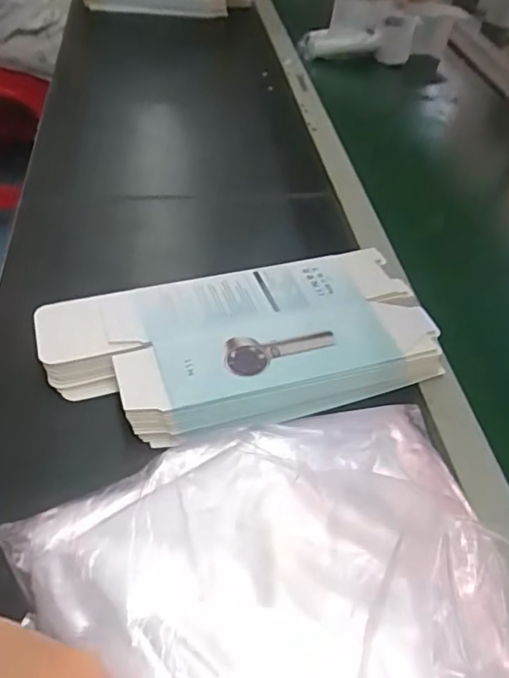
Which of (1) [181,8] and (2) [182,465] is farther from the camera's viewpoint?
(1) [181,8]

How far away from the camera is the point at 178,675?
241 millimetres

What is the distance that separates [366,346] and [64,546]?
22.7 cm

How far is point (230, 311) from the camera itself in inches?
15.85

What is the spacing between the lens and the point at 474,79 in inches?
39.05

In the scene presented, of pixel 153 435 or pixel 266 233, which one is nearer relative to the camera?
pixel 153 435

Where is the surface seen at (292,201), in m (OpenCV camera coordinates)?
(0.038, -0.138, 0.567)

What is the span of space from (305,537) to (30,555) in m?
0.14

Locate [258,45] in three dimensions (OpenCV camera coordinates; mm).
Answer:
(5, -399, 769)

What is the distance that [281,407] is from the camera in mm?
370

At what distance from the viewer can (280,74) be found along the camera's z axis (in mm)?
715

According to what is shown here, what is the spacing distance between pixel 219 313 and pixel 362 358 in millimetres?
104

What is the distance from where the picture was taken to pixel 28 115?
128.5 cm

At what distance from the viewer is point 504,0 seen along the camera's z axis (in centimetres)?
105.1

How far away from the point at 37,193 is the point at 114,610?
376mm

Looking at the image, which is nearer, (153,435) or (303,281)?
(153,435)

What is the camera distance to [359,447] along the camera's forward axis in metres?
0.32

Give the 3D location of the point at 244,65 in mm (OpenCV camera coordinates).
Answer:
(-14, -390, 805)

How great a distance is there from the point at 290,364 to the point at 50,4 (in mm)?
1170

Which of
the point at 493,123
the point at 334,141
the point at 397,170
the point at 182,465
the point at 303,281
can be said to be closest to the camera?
the point at 182,465

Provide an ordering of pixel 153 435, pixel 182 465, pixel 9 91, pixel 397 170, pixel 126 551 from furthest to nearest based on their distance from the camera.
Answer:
pixel 9 91 > pixel 397 170 > pixel 153 435 > pixel 182 465 > pixel 126 551

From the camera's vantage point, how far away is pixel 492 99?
1046 millimetres

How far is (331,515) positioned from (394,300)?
0.19 meters
